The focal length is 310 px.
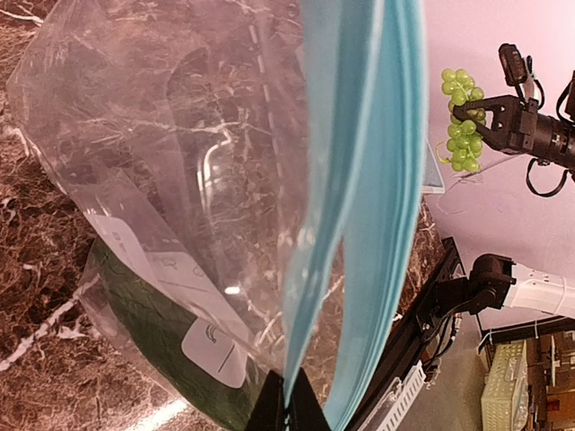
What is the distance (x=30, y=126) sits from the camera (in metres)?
0.189

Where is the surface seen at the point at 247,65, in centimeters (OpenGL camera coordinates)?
(-4.3, 20.2, -37.9)

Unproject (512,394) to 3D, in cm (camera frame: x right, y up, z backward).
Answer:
(50.9, -38.9, -45.8)

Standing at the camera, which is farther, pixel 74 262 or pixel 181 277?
pixel 181 277

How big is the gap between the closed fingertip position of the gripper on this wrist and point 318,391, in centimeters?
24.0

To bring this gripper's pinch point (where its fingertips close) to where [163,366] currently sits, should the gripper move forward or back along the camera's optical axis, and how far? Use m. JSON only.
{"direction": "forward", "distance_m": 0.115}

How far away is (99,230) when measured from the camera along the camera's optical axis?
21.0 cm

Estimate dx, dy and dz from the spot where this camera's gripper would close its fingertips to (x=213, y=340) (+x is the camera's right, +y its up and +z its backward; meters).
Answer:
(-0.058, -0.050, -0.148)

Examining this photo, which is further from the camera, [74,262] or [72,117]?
[72,117]

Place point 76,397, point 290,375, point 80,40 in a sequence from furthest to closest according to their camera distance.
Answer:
1. point 80,40
2. point 76,397
3. point 290,375

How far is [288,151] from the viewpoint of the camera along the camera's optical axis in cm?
36.3

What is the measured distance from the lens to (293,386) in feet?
0.250

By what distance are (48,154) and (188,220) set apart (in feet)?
0.445

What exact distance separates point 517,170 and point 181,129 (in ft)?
2.078

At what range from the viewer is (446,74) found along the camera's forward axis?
309 millimetres

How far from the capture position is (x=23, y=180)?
178 mm

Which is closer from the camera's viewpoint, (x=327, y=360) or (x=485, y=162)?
(x=327, y=360)

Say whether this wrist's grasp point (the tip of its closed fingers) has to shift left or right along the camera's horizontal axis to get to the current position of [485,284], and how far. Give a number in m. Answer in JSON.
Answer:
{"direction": "right", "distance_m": 0.317}

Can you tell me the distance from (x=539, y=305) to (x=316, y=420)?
0.513 metres

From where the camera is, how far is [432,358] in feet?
1.474

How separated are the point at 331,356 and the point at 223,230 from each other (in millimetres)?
182

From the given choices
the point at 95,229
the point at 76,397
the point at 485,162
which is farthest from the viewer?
the point at 485,162

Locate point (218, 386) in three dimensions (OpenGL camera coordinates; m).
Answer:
(-0.051, -0.143, -0.228)

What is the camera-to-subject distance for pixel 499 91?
48.4 centimetres

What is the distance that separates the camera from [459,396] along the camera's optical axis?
48.8 cm

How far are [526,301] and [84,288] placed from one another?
1.857ft

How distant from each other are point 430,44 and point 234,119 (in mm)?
514
